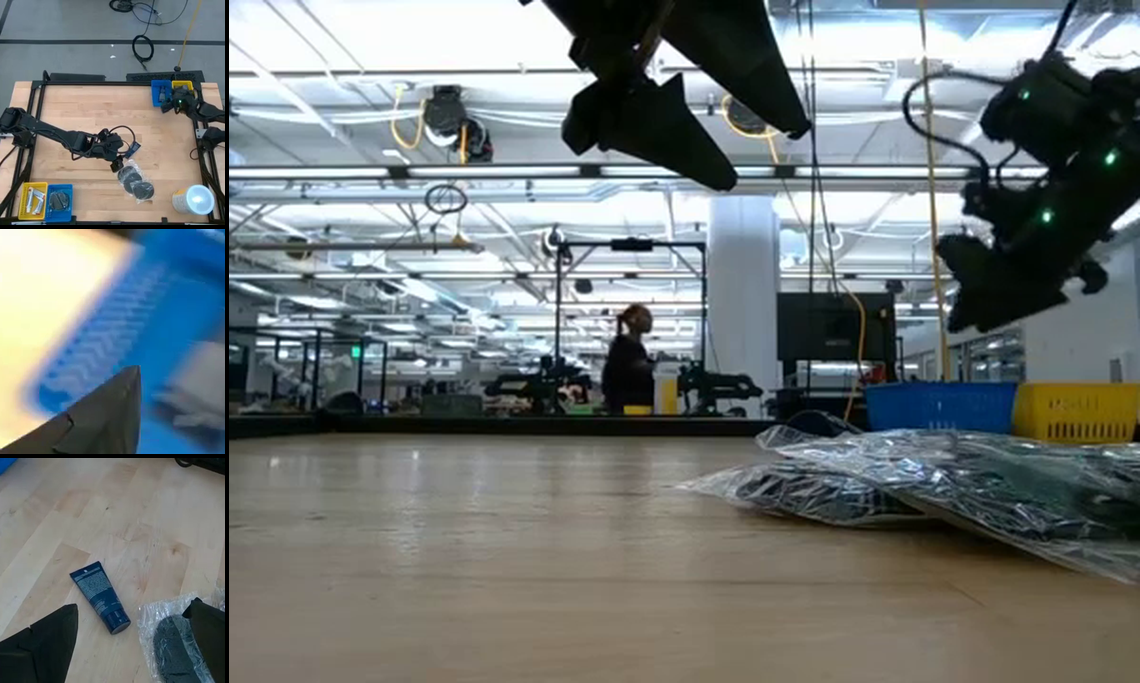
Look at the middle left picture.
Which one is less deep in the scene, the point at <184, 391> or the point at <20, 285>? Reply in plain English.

It looks like the point at <184, 391> is nearer.

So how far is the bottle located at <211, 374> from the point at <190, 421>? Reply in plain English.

Close to 0.028 m.

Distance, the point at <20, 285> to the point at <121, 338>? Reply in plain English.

Approximately 0.089 m.

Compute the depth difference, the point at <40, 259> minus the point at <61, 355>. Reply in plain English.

It's 0.099 m farther away.

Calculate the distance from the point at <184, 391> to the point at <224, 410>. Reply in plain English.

roughly 0.025 m

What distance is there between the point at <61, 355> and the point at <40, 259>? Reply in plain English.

approx 0.122 m

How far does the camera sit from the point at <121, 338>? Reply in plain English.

0.228 m.

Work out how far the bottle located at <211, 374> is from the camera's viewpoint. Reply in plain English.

About 0.206 m.

